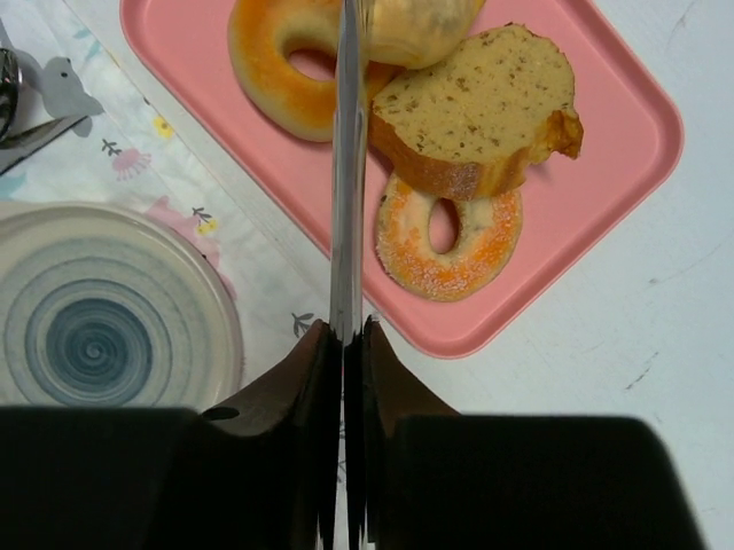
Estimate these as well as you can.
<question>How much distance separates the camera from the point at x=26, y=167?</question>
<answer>around 27.5 cm</answer>
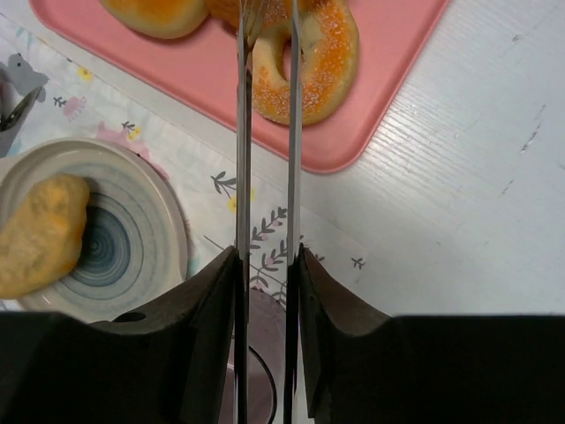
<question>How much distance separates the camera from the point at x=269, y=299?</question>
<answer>around 29.2 cm</answer>
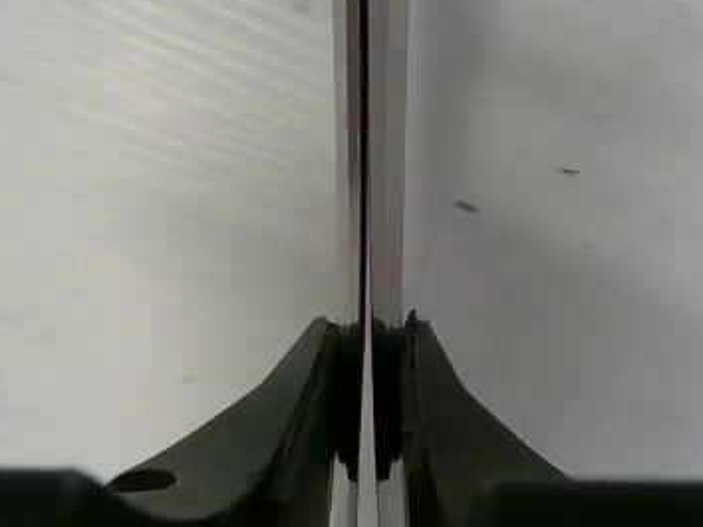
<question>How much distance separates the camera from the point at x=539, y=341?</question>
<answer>around 17.0 cm</answer>
